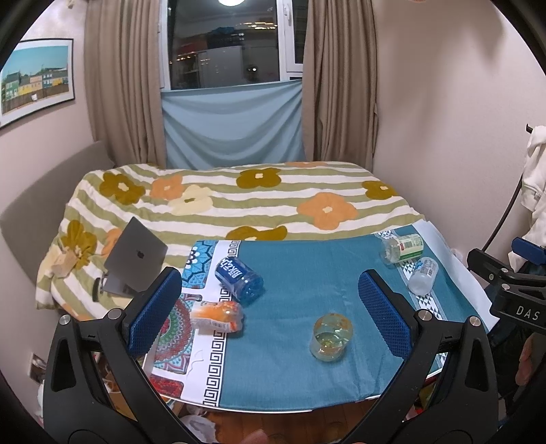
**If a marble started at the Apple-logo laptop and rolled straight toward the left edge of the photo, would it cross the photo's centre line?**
No.

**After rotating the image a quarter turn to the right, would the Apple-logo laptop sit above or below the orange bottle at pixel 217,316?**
Above.

